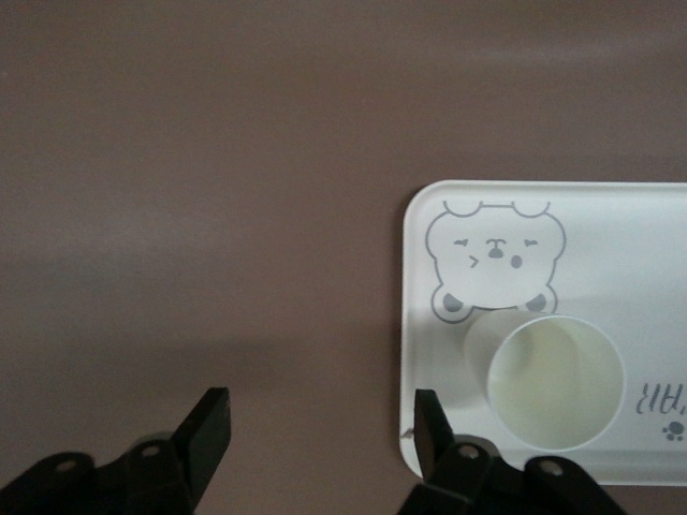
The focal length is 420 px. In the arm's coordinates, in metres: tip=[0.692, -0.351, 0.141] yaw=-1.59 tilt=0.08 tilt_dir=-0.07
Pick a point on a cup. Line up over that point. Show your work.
Cup: pixel (550, 370)
Spot straight below the gripper: (332, 343)
Offset right in the image ≈ 0.160 m
Offset up in the image ≈ -0.023 m
Image right, in the arm's axes = (cos(yaw), sin(yaw)) = (cos(-1.59), sin(-1.59)) = (-0.019, -1.000)
Image up, in the arm's axes = (-sin(yaw), cos(yaw)) = (1.000, -0.019)
Move = offset right × image right + offset up × image up = 0.160 × (-0.019, -1.000) + (-0.023) × (1.000, -0.019) = (-0.026, -0.160) m
Target = tip + move = (0.692, -0.351) + (-0.026, -0.160) = (0.666, -0.511) m
Length of the move = √((-0.026)² + (-0.160)²) = 0.162 m
Already lined up (within 0.02 m)? 0.162 ≥ 0.02, so no
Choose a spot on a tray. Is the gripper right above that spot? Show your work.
Tray: pixel (595, 251)
Spot straight below the gripper: (332, 343)
Offset right in the image ≈ 0.195 m
Offset up in the image ≈ 0.065 m
Image right, in the arm's axes = (cos(yaw), sin(yaw)) = (cos(-1.59), sin(-1.59)) = (-0.019, -1.000)
Image up, in the arm's axes = (-sin(yaw), cos(yaw)) = (1.000, -0.019)
Move = offset right × image right + offset up × image up = 0.195 × (-0.019, -1.000) + 0.065 × (1.000, -0.019) = (0.061, -0.196) m
Target = tip + move = (0.692, -0.351) + (0.061, -0.196) = (0.753, -0.547) m
Length of the move = √(0.061² + (-0.196)²) = 0.205 m
Lined up (within 0.02 m)? 0.205 ≥ 0.02, so no
